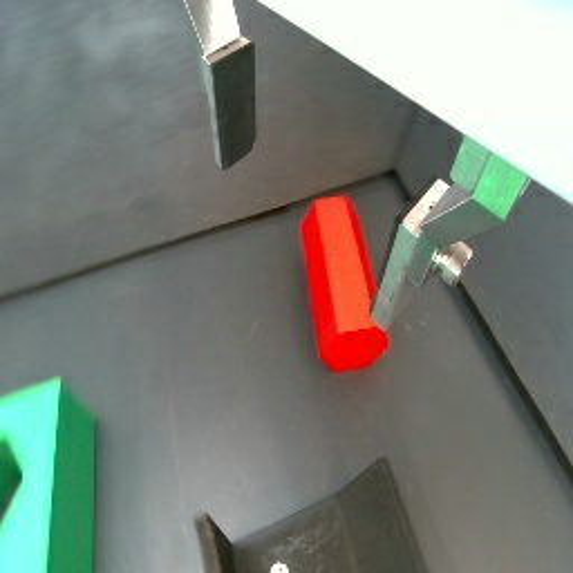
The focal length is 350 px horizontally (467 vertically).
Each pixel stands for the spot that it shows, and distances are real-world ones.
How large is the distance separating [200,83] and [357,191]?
0.171 meters

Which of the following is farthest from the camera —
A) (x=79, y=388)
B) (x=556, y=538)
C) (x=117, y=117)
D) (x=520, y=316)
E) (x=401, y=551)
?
(x=117, y=117)

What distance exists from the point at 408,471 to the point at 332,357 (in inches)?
3.01

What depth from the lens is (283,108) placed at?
0.333 meters

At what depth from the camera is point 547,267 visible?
0.819 feet

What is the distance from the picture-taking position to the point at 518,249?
0.869 ft

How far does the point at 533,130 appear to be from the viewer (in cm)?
6.2

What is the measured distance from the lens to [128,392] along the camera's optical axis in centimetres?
27.3

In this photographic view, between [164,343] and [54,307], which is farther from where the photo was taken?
[54,307]

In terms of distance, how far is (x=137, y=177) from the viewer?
32.1 cm

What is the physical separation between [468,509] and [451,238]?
0.602 ft

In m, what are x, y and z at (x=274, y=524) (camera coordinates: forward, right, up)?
(0.220, -0.004, -0.112)

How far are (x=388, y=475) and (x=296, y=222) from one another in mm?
200

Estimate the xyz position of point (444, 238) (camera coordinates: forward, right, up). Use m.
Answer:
(0.103, 0.048, 0.011)

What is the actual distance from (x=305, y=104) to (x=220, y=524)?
27.9 cm

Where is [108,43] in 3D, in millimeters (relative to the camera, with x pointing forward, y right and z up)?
(302, -149, 160)

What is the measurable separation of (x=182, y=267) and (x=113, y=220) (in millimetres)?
71

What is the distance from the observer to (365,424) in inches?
9.93

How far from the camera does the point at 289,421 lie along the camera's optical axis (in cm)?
25.6

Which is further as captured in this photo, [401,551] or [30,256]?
[30,256]

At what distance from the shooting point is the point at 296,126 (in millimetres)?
338

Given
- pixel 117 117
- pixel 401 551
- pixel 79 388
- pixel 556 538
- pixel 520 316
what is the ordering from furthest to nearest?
pixel 117 117, pixel 79 388, pixel 520 316, pixel 556 538, pixel 401 551

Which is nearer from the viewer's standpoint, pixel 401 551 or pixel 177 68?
pixel 401 551
